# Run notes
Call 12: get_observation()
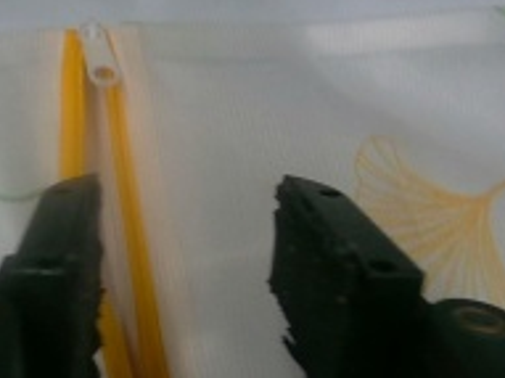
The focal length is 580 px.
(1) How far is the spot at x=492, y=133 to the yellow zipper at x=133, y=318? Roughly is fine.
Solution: 12 cm
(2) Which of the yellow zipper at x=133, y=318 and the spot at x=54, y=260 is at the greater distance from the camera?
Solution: the yellow zipper at x=133, y=318
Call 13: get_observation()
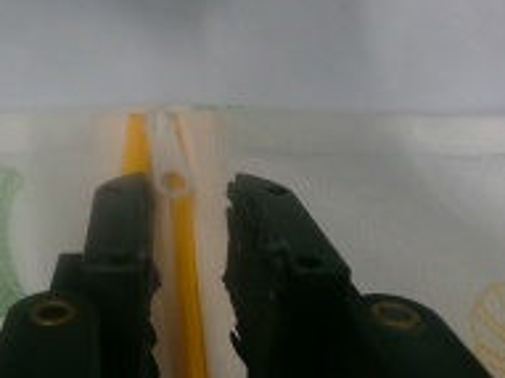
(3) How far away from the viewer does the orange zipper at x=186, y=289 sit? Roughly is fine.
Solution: 12 cm
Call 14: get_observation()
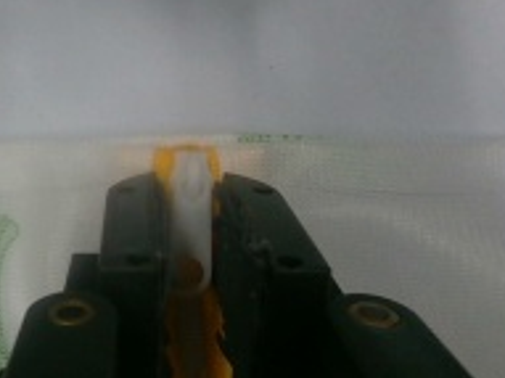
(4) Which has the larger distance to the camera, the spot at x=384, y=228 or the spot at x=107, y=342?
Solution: the spot at x=384, y=228
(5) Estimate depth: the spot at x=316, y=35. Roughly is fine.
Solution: 13 cm
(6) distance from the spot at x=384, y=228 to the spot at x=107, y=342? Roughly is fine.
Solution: 6 cm
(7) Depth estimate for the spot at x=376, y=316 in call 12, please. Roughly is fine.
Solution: 8 cm
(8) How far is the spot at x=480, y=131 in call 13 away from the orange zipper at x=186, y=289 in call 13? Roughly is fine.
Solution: 10 cm
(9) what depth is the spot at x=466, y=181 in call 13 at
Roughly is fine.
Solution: 17 cm
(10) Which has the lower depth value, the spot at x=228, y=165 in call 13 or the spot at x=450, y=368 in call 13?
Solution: the spot at x=450, y=368 in call 13
